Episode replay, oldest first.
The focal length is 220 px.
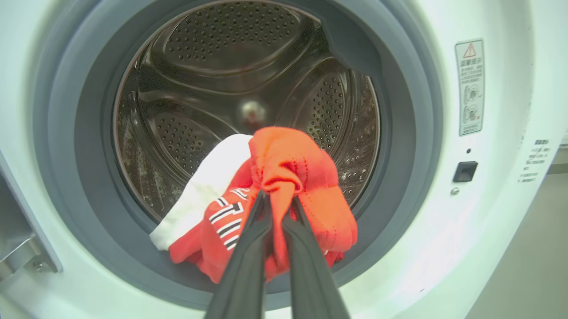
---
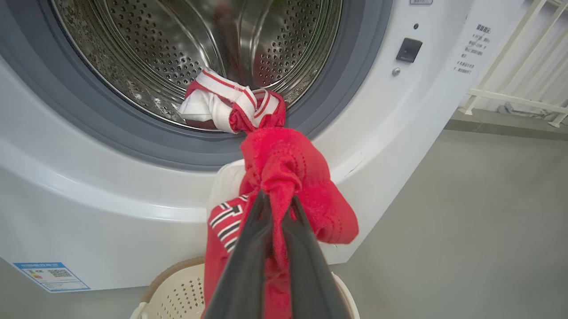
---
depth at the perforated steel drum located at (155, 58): 49.5 centimeters.
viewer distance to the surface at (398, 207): 73.5 centimeters.
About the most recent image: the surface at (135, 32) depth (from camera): 45.7 centimeters.
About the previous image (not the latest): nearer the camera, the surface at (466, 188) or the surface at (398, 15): The surface at (398, 15).
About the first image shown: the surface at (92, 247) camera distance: 18.3 centimeters.
